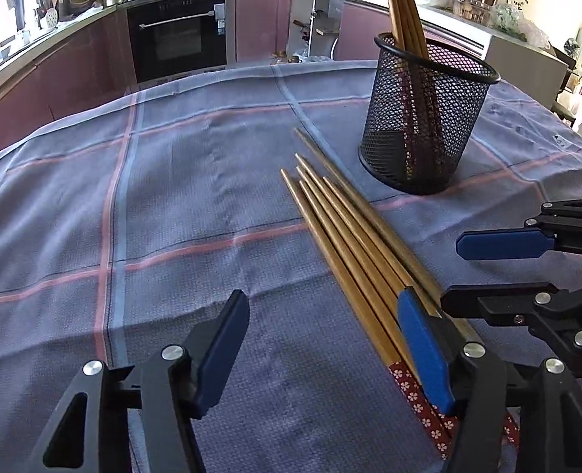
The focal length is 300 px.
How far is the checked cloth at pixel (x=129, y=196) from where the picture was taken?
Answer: About 186 millimeters.
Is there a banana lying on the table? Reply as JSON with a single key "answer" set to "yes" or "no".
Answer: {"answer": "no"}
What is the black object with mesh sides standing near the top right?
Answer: It is a black mesh cup with some sticks standing in it.
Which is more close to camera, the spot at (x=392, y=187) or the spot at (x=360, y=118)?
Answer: The spot at (x=392, y=187).
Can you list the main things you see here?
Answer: I can see a blue cloth with stripes, several wooden sticks, a black mesh cup holding more sticks, black gripper fingers with blue pads, and an oven and cabinets in the background.
